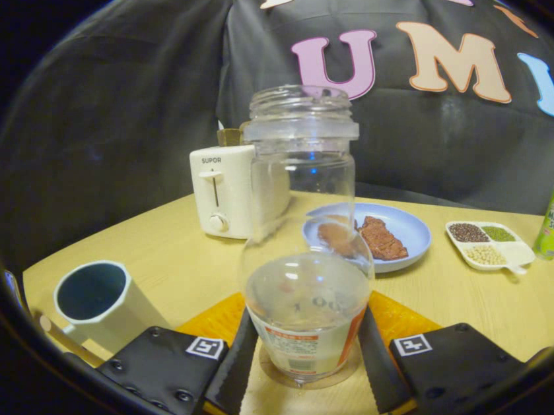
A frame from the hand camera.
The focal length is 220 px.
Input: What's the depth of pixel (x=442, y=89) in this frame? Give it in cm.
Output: 39.7 cm
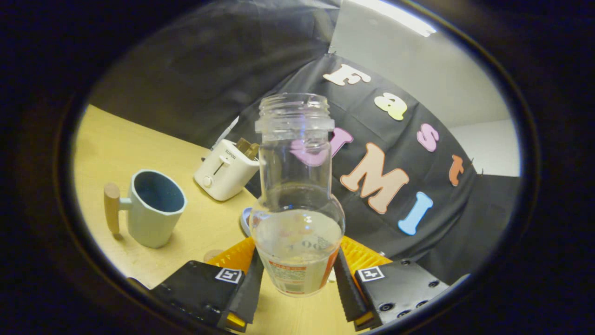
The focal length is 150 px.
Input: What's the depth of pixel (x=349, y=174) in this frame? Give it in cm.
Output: 81.6 cm
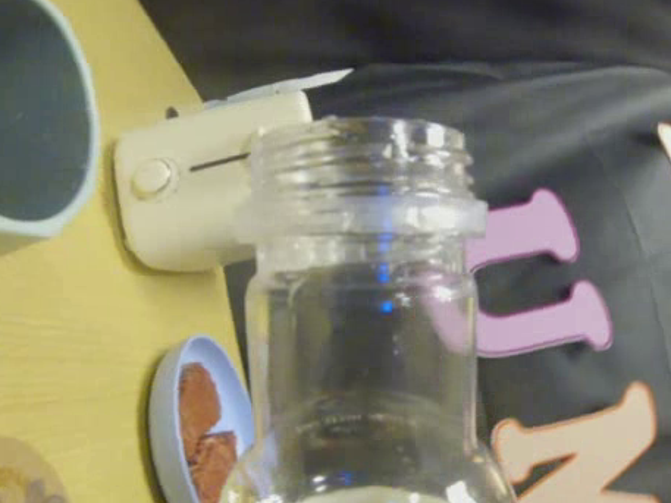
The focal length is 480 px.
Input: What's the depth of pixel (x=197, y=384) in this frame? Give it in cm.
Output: 37.8 cm
